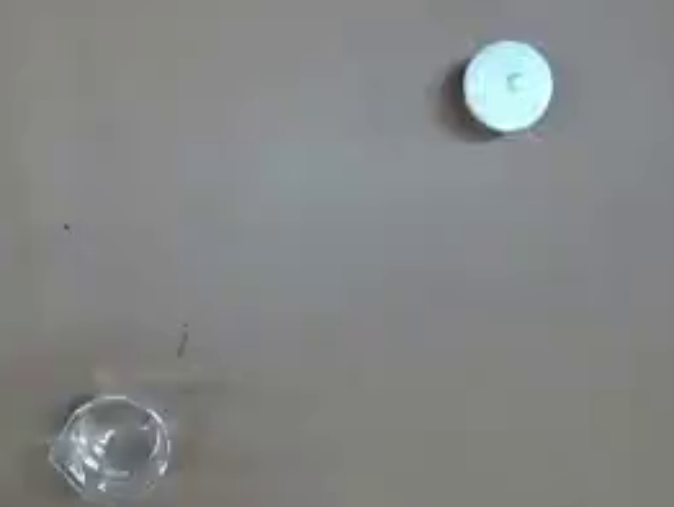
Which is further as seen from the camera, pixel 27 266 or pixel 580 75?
pixel 580 75

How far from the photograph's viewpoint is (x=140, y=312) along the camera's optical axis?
59.3 centimetres

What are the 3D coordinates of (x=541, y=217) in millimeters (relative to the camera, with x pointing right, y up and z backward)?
(122, 22, -625)

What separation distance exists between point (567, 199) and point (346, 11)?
0.18 metres

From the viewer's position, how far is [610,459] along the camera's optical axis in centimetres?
63.1

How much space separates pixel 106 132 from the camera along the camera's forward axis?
0.59 m

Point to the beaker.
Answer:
(114, 449)

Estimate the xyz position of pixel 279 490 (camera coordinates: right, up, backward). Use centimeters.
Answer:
(-3.6, -14.4, -60.4)

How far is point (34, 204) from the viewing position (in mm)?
585

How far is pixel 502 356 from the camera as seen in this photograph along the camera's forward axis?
2.040 ft

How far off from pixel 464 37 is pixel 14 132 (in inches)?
10.96

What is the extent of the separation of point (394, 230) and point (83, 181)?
190 millimetres

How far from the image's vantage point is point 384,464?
61.2cm

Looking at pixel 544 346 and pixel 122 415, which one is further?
pixel 544 346

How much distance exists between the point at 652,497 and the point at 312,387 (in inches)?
8.69

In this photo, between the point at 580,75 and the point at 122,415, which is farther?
the point at 580,75

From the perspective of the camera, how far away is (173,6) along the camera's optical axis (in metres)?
0.60

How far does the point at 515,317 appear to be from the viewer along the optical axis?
623mm
